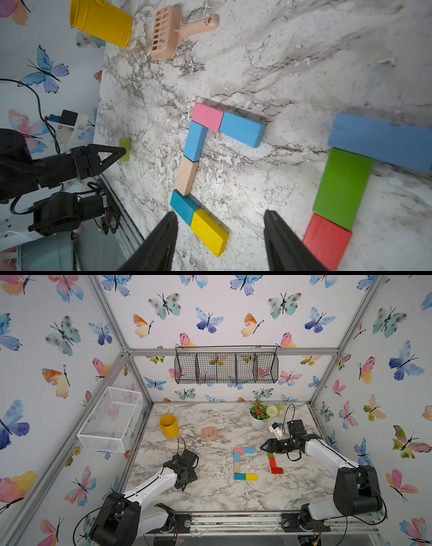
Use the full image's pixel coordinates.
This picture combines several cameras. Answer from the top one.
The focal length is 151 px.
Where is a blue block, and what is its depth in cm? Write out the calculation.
Location: (382, 145)
Opposite edges: (378, 159), (385, 121)
Size in the image = sqrt((385 - 378)^2 + (159 - 121)^2) = 39 px
Actual size: about 2.9 cm
Depth = focal length * actual size / size in the image = 151 * 2.9 / 39 = 11.2 cm
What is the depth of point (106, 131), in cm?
53.5
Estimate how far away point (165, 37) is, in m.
0.288
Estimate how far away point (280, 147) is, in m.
0.179
